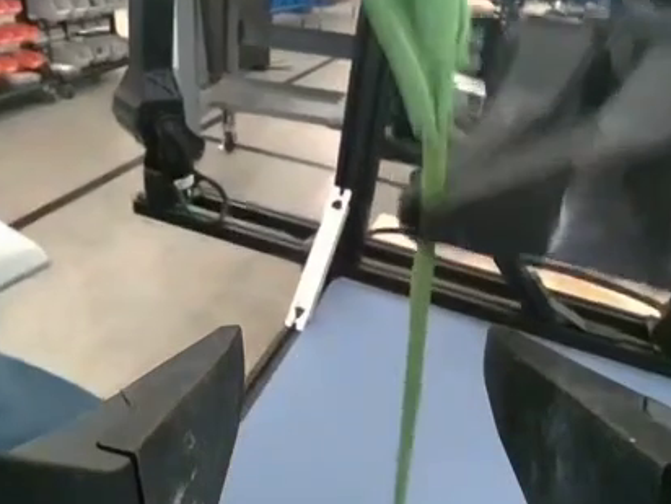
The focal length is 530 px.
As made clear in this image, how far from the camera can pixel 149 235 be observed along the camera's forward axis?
2.186 metres

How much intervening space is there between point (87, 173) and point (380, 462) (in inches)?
101.82

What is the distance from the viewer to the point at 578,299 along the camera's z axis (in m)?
0.593

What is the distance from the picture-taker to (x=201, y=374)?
3.14 inches

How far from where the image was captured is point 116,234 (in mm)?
2165

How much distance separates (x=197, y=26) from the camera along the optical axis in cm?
222.0

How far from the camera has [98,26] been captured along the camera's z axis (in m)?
3.560

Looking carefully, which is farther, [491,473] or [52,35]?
[52,35]

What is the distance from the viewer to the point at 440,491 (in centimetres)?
37.9

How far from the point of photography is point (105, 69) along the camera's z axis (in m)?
3.590

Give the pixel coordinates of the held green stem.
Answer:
(417, 276)

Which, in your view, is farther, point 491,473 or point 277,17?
point 277,17

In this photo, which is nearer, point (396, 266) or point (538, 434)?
point (538, 434)

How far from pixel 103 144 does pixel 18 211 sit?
0.806m

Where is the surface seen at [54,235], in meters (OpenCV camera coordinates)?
(-1.149, -0.066, 2.105)

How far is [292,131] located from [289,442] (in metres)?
3.043

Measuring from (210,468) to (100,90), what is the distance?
410.1cm

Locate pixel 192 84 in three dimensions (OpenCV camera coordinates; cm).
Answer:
(-61.7, -72.3, 226.3)
